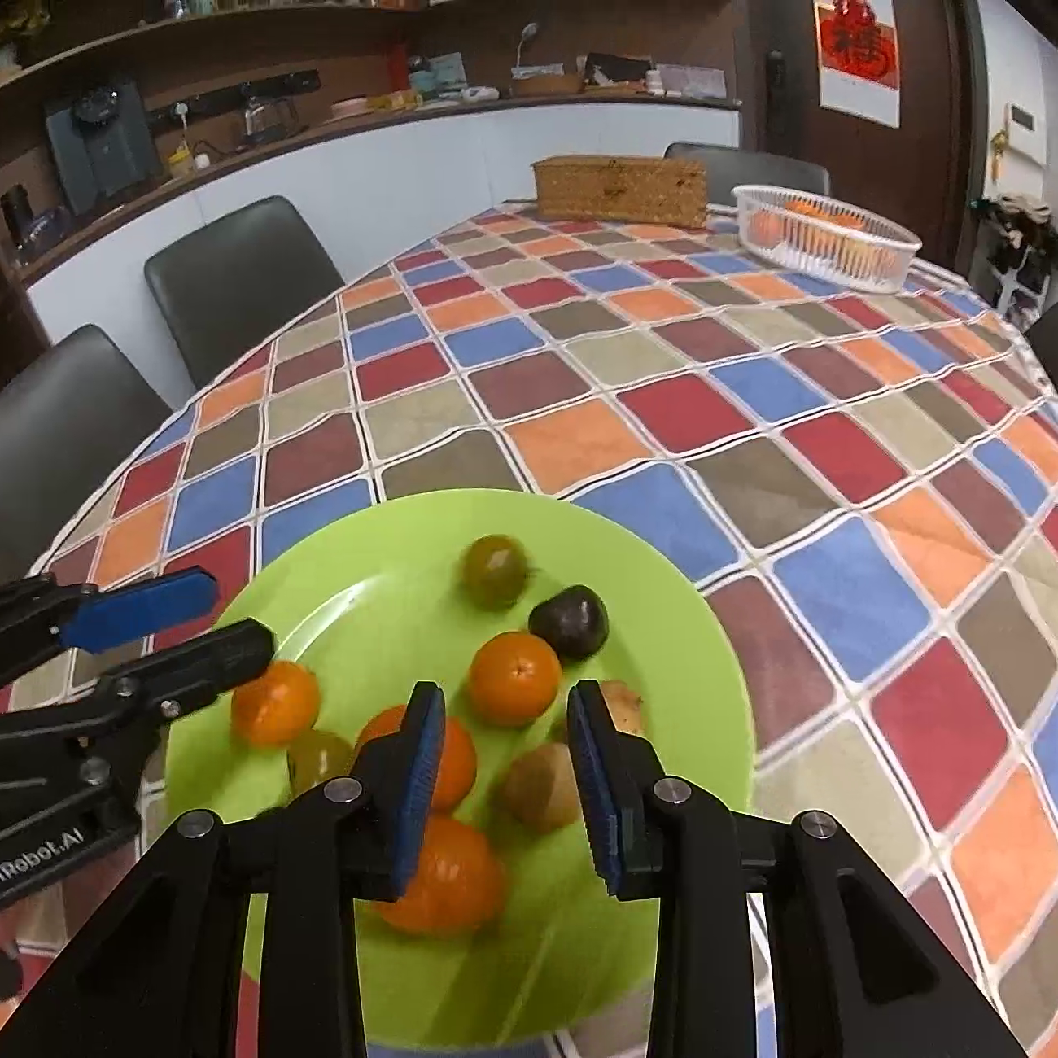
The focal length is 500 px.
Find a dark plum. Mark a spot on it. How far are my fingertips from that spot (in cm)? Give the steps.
Where the fingertips would meet: at (509, 699), depth ~ 12.9 cm
Dark plum: at (568, 620), depth ~ 17.0 cm
Forward = object depth - fingertip depth = 17.0 - 12.9 = 4.1 cm
Right of the fingertips ~ 2.0 cm
Down from the fingertips ~ -1.6 cm
Straight-line distance = sqrt(forward**2 + right**2 + down**2) = sqrt(4.1**2 + 2.0**2 + (-1.6)**2) = 4.8 cm
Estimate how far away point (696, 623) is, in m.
0.17
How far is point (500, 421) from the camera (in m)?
0.29
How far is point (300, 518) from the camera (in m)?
0.26
